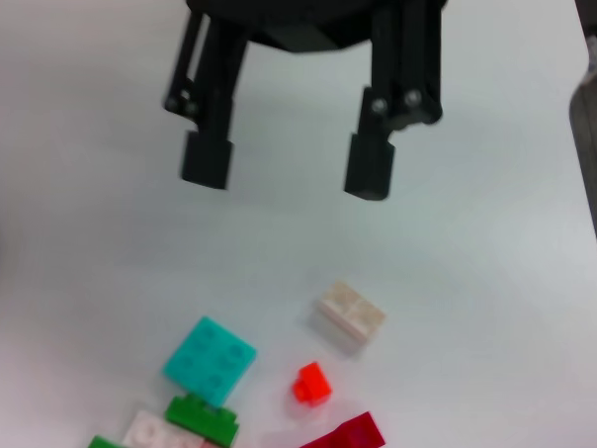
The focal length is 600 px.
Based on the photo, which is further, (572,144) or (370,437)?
(572,144)

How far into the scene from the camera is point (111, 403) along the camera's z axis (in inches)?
10.52

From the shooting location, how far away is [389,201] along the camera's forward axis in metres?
0.331

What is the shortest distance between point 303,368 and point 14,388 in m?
0.127

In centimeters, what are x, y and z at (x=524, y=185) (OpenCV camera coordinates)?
(12.8, -2.2, 34.3)

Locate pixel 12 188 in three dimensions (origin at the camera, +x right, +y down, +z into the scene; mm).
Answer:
(-148, -18, 315)

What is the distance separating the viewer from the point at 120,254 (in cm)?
30.2

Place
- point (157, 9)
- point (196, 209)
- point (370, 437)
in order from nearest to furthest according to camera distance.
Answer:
point (370, 437) < point (196, 209) < point (157, 9)

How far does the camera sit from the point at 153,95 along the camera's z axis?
13.82 inches

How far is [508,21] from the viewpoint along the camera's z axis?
40.6 cm

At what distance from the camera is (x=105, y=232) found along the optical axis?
307 millimetres

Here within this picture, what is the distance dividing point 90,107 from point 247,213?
11.2 centimetres

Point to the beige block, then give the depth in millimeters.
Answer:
(350, 313), 286 millimeters

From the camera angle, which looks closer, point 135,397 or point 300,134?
point 135,397

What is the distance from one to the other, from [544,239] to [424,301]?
0.079 metres

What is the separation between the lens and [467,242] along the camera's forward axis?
1.056ft

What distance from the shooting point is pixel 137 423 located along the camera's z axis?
0.256 meters

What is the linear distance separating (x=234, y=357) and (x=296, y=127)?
0.143 metres
